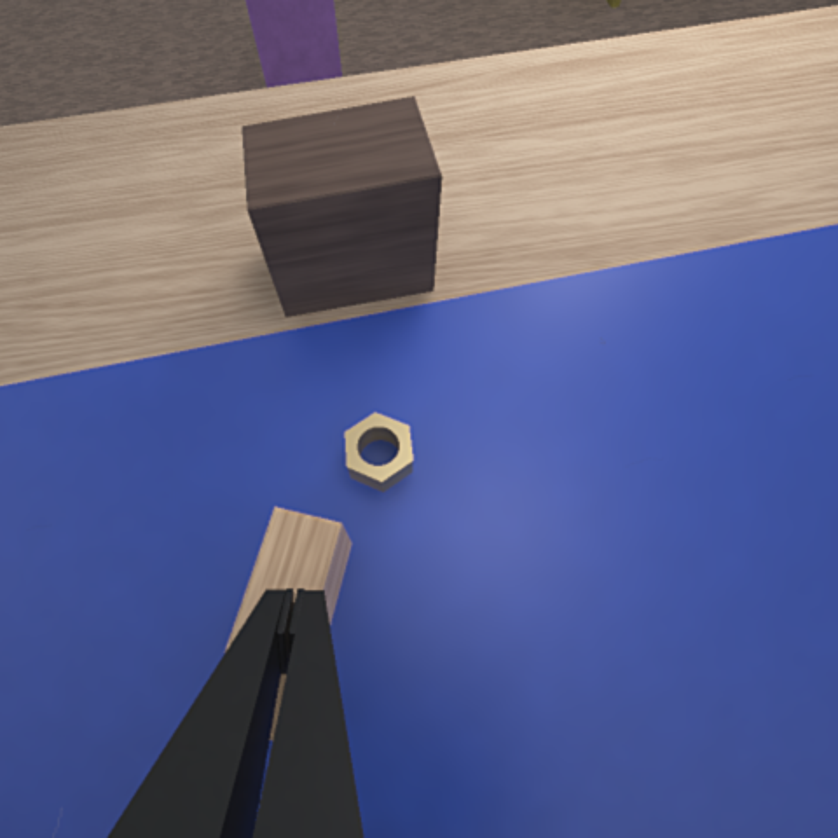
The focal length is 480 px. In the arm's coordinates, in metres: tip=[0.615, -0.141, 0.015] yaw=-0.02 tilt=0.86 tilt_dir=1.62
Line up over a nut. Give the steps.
Nut: pixel (374, 433)
Where the gripper would land if lowered vertically: (303, 610)
Offset right in the picture: about 0.020 m
Offset up in the picture: about 0.070 m
Picture right, in the arm's axes = (cos(yaw), sin(yaw)) = (cos(-0.02), sin(-0.02)) = (1.000, -0.020)
Picture up, in the arm's axes = (-sin(yaw), cos(yaw)) = (0.020, 1.000)
Move = offset right * picture right + offset up * picture up = 0.020 * (1.000, -0.020) + 0.070 * (0.020, 1.000) = (0.021, 0.070) m
Goal = tip + move = (0.615, -0.141) + (0.021, 0.070) = (0.636, -0.071) m
Distance to move = sqrt(0.021^2 + 0.070^2) = 0.073 m
Lined up before the move (within 0.02 m)? 0.073 >= 0.02, so no
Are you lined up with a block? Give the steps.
Block: pixel (344, 205)
Where the gripper would land if lowered vertically: (303, 610)
Offset right in the picture: about 0.010 m
Offset up in the picture: about 0.143 m
Picture right, in the arm's axes = (cos(yaw), sin(yaw)) = (cos(-0.02), sin(-0.02)) = (1.000, -0.020)
Picture up, in the arm's axes = (-sin(yaw), cos(yaw)) = (0.020, 1.000)
Move = offset right * picture right + offset up * picture up = 0.010 * (1.000, -0.020) + 0.143 * (0.020, 1.000) = (0.013, 0.143) m
Goal = tip + move = (0.615, -0.141) + (0.013, 0.143) = (0.628, 0.002) m
Distance to move = sqrt(0.013^2 + 0.143^2) = 0.144 m
Lined up (within 0.02 m)? 0.144 >= 0.02, so no
